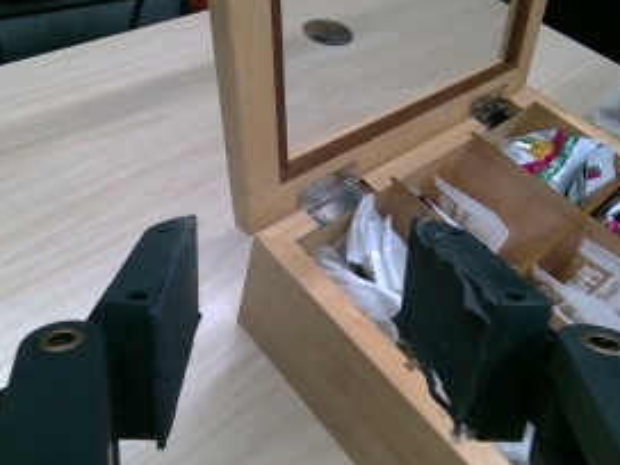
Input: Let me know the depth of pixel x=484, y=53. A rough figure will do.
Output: about 12 in
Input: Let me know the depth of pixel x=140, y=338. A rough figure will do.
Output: about 3 in
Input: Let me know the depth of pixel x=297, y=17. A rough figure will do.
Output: about 7 in
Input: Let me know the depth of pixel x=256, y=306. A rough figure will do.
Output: about 9 in
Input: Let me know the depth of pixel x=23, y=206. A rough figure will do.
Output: about 11 in
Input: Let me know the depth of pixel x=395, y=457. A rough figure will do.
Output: about 8 in
